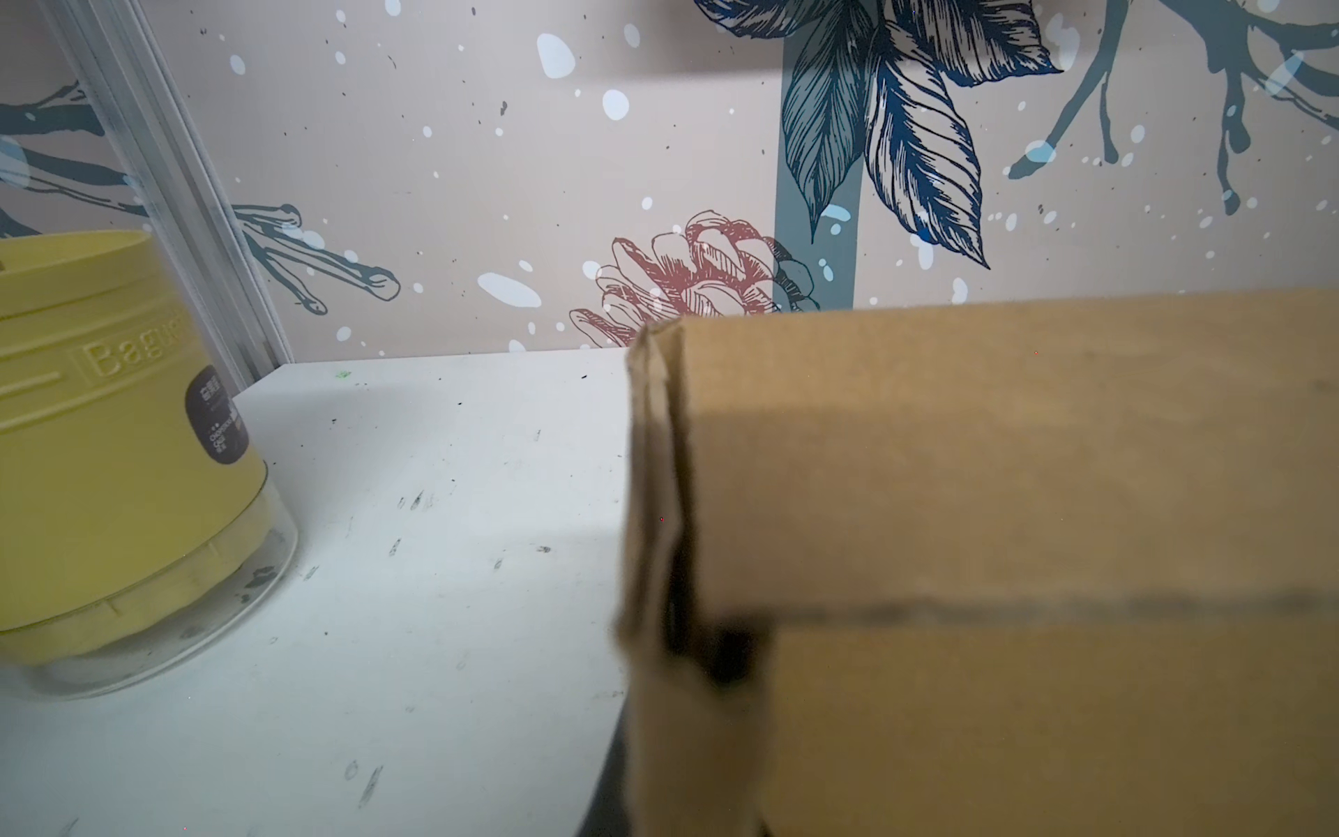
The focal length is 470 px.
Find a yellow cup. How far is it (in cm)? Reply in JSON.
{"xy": [132, 466], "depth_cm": 17.8}
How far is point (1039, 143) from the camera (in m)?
0.448
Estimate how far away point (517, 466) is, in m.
0.316
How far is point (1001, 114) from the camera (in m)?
0.438
